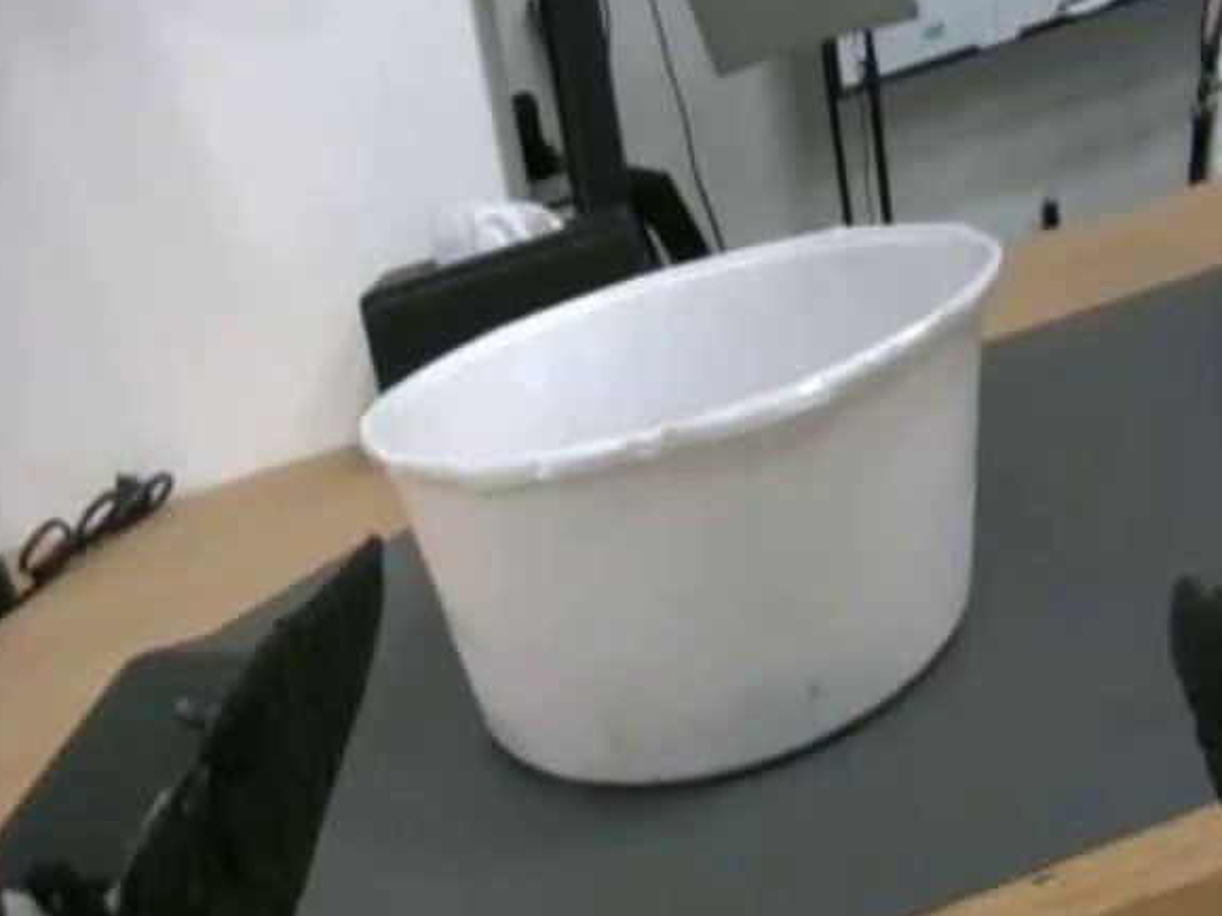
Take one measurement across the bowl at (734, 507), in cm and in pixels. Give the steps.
True size ≈ 18.1 cm
Opposite edges: (443, 615), (978, 417)
Size in the image = √((978 - 443)² + (615 - 417)²) = 570 px
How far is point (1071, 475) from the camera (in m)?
0.439
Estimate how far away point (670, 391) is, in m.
0.481
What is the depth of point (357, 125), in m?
0.802
